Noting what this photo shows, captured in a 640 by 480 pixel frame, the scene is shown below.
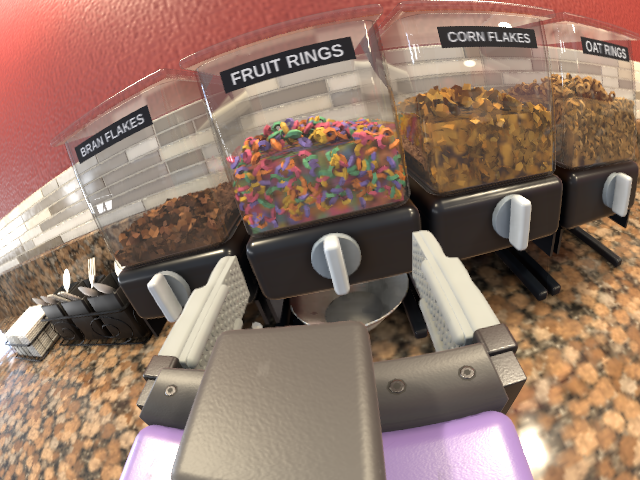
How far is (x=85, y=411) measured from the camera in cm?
27.6

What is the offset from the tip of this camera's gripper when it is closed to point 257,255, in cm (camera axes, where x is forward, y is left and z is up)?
(9.3, 5.8, 0.1)

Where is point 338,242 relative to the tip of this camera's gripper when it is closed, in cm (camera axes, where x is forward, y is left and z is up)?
(6.4, -1.1, 1.2)

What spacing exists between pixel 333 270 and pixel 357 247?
30mm

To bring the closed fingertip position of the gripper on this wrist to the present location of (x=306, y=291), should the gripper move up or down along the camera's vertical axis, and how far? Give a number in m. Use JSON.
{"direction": "down", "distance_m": 0.034}

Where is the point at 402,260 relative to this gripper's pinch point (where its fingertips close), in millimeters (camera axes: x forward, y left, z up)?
(95, -71, -4)

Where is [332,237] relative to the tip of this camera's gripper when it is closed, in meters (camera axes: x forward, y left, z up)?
(0.068, -0.007, 0.016)

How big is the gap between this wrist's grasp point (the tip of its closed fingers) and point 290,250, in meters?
0.10

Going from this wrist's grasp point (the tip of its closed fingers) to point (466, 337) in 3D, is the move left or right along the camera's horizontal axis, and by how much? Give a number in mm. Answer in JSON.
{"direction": "right", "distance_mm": 43}

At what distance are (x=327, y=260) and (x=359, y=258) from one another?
34 mm

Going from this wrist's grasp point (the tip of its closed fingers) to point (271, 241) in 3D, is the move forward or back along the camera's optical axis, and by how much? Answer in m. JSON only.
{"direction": "forward", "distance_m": 0.091}

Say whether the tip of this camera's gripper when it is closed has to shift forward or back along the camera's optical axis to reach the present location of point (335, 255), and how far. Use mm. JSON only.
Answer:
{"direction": "forward", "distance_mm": 59}

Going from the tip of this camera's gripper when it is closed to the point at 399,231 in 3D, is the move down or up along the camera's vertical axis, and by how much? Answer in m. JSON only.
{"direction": "up", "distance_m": 0.021}

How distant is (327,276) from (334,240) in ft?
0.14

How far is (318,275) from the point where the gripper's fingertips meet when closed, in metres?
0.10

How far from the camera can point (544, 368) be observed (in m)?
0.21

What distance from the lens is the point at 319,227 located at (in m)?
0.25

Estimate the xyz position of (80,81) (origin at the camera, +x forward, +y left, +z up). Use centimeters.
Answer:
(35.9, 45.3, 30.0)

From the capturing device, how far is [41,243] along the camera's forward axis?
1.686 feet

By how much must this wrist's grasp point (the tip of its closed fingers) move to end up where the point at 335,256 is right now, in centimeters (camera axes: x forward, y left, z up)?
(5.9, -0.8, 0.2)
